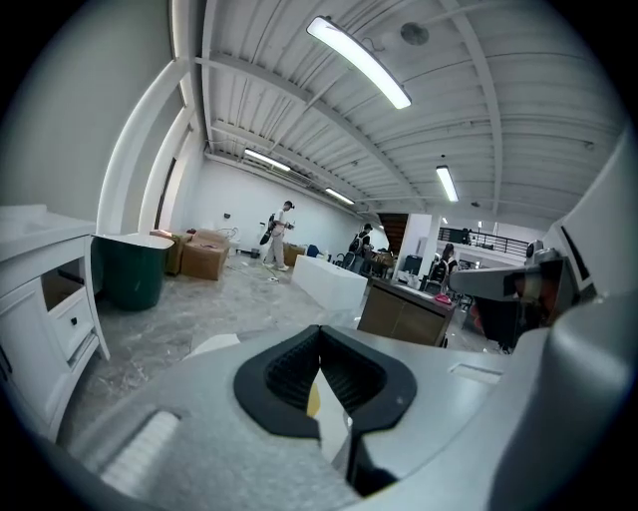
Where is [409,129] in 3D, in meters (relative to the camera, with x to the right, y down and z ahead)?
(1.263, -1.657, 1.457)

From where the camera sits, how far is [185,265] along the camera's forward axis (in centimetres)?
165.2

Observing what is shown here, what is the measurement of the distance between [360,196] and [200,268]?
4.159 meters

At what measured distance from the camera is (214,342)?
683 mm

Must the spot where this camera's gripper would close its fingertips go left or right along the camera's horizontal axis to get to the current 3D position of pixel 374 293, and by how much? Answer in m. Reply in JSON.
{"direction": "right", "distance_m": 0.577}

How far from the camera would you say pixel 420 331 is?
0.955 m

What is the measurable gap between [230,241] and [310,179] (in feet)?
8.854

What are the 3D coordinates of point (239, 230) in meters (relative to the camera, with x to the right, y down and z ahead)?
(-2.092, -0.635, 3.887)

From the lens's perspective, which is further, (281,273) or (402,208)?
(402,208)

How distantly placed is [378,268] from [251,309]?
368.8 cm

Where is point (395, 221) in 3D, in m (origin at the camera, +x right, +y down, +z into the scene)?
(2.798, -1.107, 4.775)

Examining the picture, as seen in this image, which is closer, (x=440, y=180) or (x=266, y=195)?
(x=440, y=180)

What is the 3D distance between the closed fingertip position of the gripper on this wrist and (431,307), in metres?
1.256

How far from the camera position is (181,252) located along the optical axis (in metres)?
1.590

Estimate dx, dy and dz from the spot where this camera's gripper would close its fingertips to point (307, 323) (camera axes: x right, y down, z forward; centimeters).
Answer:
(-9.0, 74.5, 147.1)

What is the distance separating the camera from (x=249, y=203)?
12.685 ft

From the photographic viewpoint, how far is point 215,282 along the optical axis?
1.824 m

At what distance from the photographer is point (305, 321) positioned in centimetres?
160.5

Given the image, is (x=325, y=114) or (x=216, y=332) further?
(x=325, y=114)

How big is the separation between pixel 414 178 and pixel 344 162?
1494 mm

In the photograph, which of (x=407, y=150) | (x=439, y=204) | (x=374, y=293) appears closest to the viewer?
(x=374, y=293)

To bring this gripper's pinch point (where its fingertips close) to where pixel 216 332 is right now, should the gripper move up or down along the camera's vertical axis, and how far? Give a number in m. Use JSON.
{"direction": "down", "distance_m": 0.596}

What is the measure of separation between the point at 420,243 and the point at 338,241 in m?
2.889

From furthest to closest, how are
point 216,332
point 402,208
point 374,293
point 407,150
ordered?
1. point 402,208
2. point 407,150
3. point 374,293
4. point 216,332

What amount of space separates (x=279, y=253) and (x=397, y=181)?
296.5 centimetres

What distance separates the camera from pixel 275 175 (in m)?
3.738

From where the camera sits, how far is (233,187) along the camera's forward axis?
355.3 centimetres
